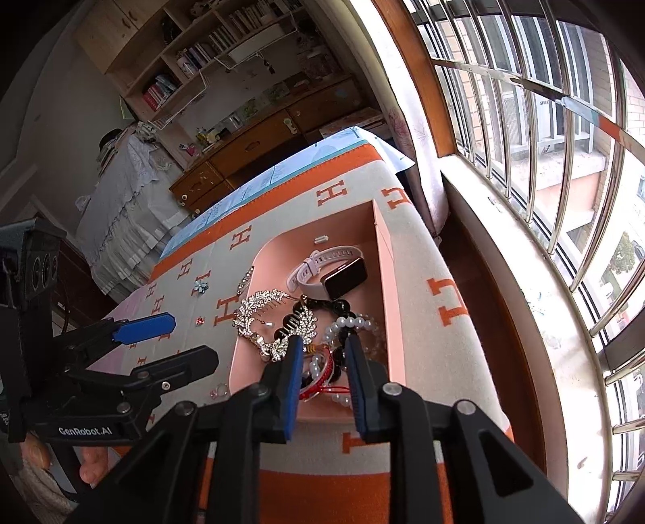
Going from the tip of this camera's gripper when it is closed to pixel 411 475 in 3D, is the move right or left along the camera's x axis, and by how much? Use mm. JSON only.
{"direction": "right", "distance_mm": 20}

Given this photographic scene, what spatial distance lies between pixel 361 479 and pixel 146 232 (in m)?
1.735

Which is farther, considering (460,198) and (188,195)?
(188,195)

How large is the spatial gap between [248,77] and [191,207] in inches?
36.77

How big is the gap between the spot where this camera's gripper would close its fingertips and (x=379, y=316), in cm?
7.8

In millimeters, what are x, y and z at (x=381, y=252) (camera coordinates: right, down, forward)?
(42, -18, 177)

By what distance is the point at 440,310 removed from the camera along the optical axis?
0.173 metres

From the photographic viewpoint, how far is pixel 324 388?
0.164m

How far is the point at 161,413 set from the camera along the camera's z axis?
0.256m

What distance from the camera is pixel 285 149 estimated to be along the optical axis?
3.713 feet

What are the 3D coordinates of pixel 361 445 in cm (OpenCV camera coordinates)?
(2.7, 11.8, 14.3)

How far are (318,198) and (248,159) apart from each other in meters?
0.983

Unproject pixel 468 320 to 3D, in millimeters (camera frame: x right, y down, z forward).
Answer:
(108, 32, 160)

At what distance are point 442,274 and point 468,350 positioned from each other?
69 millimetres

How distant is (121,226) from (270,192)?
1.596 meters

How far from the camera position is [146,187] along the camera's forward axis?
1.167m

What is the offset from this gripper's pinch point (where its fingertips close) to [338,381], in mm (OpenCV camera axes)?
(10, 42, 46)

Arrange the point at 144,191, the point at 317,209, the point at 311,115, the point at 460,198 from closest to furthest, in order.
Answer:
the point at 317,209 → the point at 460,198 → the point at 311,115 → the point at 144,191

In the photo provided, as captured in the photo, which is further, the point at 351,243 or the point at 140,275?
the point at 140,275

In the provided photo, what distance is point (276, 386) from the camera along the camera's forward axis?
0.266 ft

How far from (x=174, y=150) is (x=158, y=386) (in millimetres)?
1735

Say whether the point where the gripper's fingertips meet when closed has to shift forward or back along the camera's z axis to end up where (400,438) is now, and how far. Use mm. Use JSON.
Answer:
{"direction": "back", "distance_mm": 74}

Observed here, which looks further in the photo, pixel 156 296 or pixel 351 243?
pixel 156 296

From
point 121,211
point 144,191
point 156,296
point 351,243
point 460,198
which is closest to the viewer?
point 351,243

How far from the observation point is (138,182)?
1.146 m

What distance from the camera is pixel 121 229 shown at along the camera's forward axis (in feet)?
4.317

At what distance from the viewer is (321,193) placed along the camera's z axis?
35.9 cm
